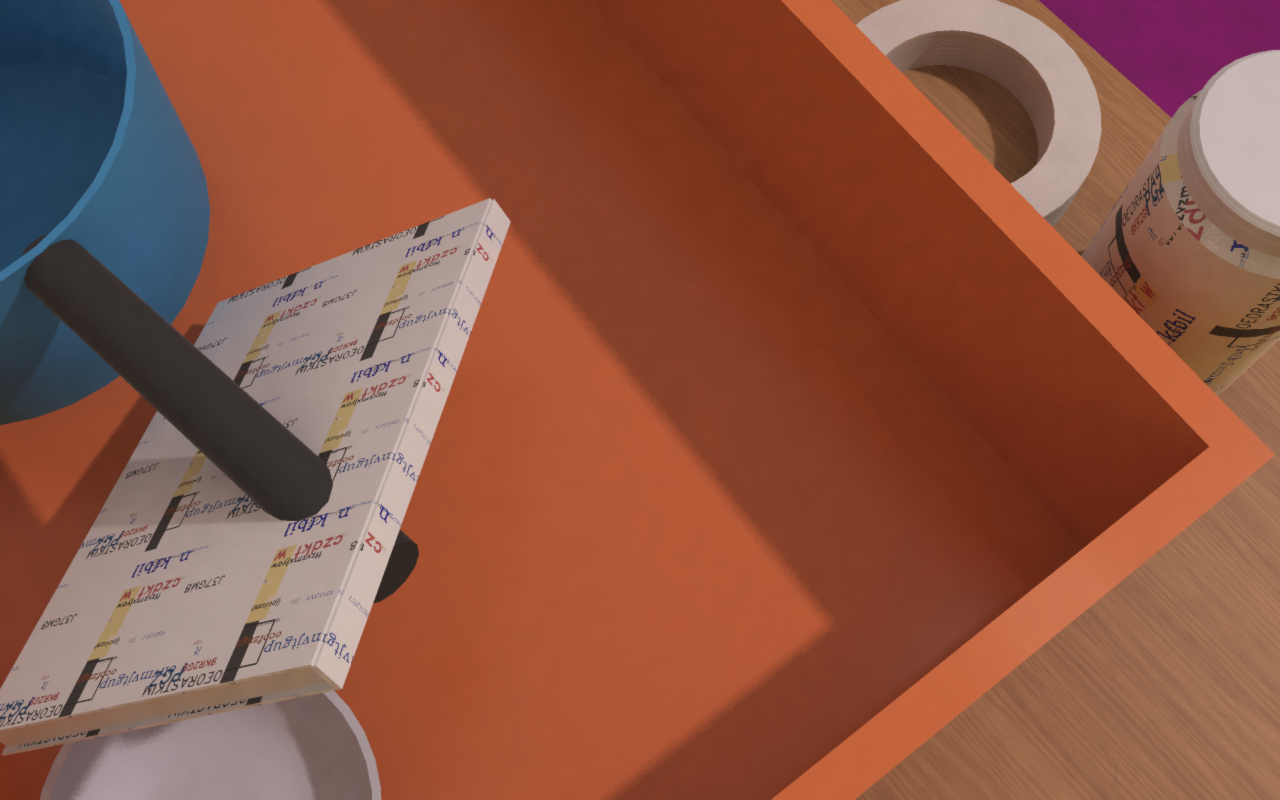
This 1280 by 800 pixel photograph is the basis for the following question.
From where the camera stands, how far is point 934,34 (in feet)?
1.841

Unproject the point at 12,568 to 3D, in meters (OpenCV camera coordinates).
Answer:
(-0.229, 0.062, 0.499)

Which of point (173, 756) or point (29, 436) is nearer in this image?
point (173, 756)

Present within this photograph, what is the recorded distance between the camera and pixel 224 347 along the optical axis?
48.9cm

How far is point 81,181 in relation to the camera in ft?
1.813

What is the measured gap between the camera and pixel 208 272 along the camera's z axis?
21.35 inches

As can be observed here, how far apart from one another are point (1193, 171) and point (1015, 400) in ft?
0.330

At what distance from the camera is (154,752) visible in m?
0.468

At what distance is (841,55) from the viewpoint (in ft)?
1.445

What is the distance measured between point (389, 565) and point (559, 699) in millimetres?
126

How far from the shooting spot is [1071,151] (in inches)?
21.20

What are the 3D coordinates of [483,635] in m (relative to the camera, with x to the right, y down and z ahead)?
(-0.056, 0.084, 0.490)

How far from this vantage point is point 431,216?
55.2cm

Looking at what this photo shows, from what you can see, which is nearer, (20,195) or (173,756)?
(173,756)

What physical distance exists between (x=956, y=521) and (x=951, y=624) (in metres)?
0.039

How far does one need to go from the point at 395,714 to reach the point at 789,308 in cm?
21.4

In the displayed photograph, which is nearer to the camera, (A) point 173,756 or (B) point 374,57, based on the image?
(A) point 173,756

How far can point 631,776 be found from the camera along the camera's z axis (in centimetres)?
47.2

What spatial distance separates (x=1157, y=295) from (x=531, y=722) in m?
0.259

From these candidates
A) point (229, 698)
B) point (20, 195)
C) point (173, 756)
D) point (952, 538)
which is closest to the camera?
point (229, 698)

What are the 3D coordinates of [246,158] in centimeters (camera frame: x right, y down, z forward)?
(-16.2, -9.9, 56.1)

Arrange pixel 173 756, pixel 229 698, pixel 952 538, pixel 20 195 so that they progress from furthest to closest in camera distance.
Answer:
pixel 20 195, pixel 952 538, pixel 173 756, pixel 229 698

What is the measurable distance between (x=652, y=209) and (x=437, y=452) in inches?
5.20
